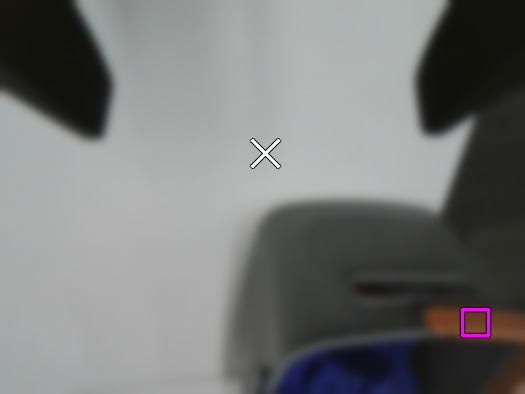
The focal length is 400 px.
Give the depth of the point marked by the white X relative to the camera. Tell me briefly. 42.5 centimetres.
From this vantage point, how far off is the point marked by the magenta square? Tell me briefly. About 33.3 centimetres.
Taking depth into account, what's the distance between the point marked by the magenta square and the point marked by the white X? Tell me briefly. It comes to 24.7 centimetres.
